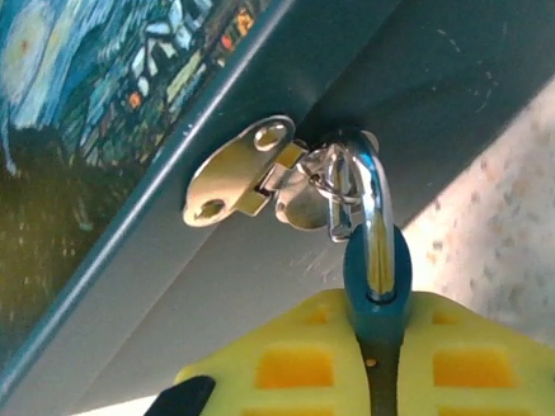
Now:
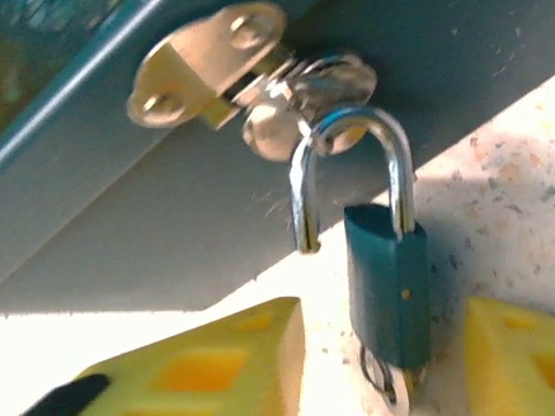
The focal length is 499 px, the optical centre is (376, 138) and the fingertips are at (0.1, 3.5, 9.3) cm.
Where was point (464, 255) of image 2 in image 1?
[496, 265]
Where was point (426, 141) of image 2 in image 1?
[430, 179]
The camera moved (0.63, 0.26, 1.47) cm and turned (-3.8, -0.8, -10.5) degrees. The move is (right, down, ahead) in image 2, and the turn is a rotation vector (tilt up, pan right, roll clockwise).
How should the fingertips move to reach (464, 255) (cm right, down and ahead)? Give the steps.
Match in image 1: (496, 265)
Lens distortion: small
Without the rotation = (496, 265) rotated by (3.8, 0.8, 10.5) degrees = (480, 251)
Parallax in x = 480 - 464 = 16 px
Pixels from centre = 480 - 376 = 104 px
Depth = (focal length * move right - pixels from centre * move ahead) / parallax = (499 * 0.63 - 104 * 1.47) / 16 = (314.37 - 152.88) / 16 = 161.49 / 16 = 10.1 cm
Right of the camera = (x - centre x) * depth / focal length = (464 - 376) * 10.1 / 499 = 1.8 cm
Down from the camera = (y - centre y) * depth / focal length = (255 - 138) * 10.1 / 499 = 2.4 cm
From the fingertips = (right, down, depth) - fingertips = (1.8, 2.4, 10.1) - (0.1, 3.5, 9.3) = (1.7, -1.1, 0.8) cm
Is that point where the fingertips would close? maybe
